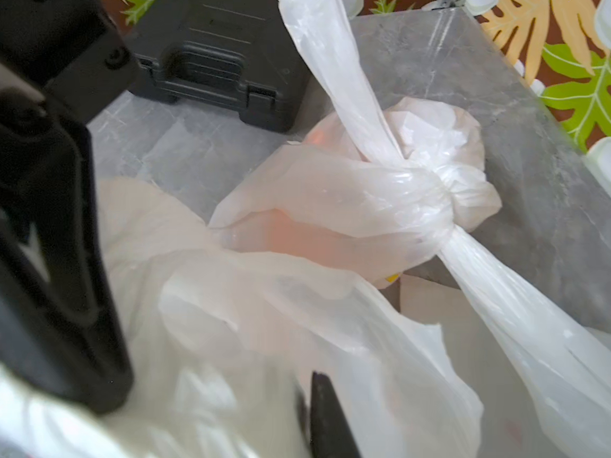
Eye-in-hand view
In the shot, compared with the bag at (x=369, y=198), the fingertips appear lower.
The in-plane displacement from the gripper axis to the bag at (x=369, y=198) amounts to 4.7 cm to the right and 2.4 cm down.
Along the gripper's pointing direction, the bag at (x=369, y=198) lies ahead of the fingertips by 15.3 cm.
